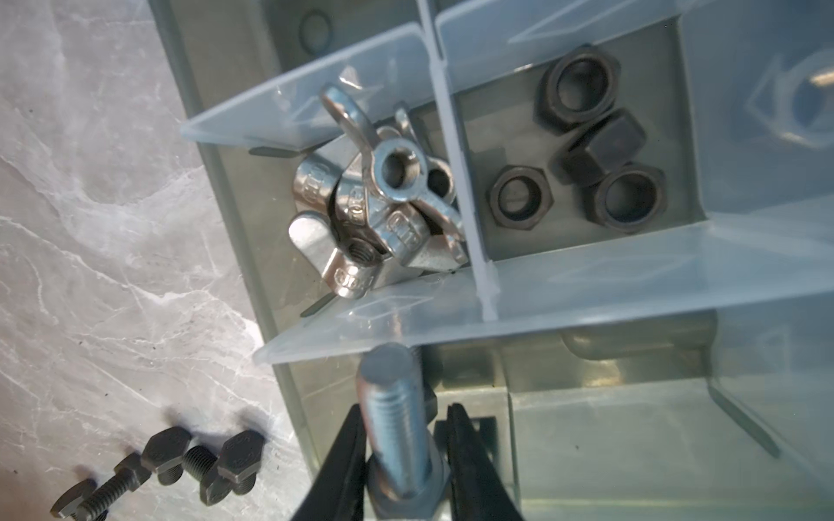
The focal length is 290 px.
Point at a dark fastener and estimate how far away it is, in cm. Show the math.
Pixel: (166, 447)
Edge pixels: (144, 449), (182, 458)
Span in pixels = √((182 - 144)² + (458 - 449)²) = 39 px
Actual span ≈ 2.3 cm
Depth = focal length × actual span / span in pixels = 290 × 2.3 / 39 = 17.1 cm
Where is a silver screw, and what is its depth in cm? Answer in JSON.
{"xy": [409, 469], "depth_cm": 6.0}
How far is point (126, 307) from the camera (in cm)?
18.5
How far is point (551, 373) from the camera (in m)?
0.126
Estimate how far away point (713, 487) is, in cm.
12.1
